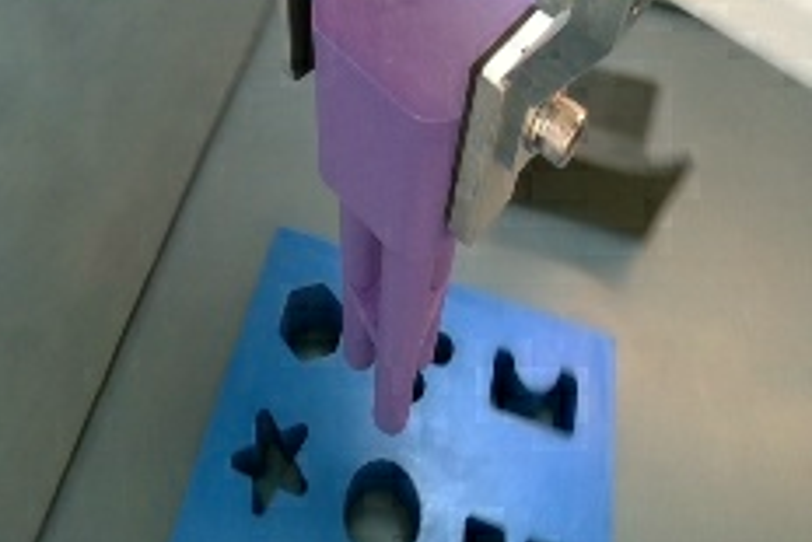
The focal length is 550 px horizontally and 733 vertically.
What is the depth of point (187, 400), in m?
0.379
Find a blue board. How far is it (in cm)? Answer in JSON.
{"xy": [495, 494], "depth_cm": 30.5}
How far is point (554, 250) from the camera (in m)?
0.431
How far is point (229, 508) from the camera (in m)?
0.301
